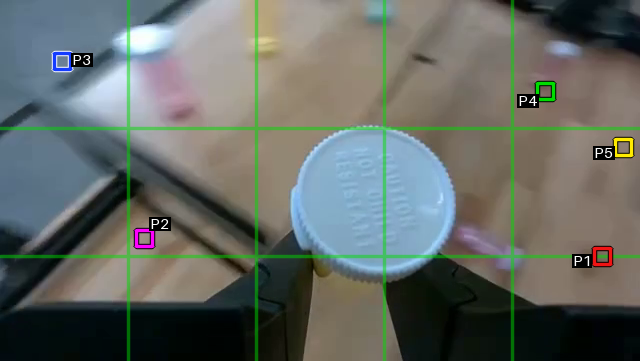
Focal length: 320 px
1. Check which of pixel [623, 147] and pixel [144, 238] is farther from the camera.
pixel [623, 147]
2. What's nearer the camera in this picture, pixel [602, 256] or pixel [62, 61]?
pixel [602, 256]
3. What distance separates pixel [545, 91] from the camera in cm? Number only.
47.6
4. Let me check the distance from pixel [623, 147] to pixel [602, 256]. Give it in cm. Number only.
17.4
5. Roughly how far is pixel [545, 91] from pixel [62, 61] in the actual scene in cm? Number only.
194.2
